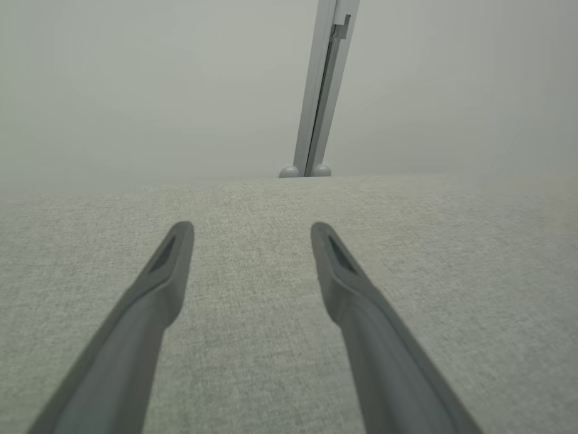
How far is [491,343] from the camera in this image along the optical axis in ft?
0.496

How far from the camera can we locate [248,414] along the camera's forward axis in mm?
112

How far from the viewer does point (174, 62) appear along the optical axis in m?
0.446

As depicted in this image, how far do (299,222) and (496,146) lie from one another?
722mm

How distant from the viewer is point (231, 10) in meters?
0.433

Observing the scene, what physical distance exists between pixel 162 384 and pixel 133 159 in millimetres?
477

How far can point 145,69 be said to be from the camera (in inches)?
17.28

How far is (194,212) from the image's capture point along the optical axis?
0.740ft

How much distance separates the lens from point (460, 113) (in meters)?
0.662

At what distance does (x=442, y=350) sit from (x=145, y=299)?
0.438ft

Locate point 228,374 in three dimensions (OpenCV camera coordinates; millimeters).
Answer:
(-24, 63, 123)

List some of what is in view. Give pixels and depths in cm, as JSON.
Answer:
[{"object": "pale post", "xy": [322, 88], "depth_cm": 55.8}]

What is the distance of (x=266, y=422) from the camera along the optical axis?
0.110 m

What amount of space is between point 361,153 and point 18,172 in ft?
2.047

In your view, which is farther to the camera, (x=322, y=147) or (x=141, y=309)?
(x=322, y=147)

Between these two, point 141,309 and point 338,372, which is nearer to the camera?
point 141,309

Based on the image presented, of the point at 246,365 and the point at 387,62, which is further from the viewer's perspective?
the point at 387,62

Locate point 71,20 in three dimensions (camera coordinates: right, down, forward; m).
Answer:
(-0.295, -0.269, 0.378)
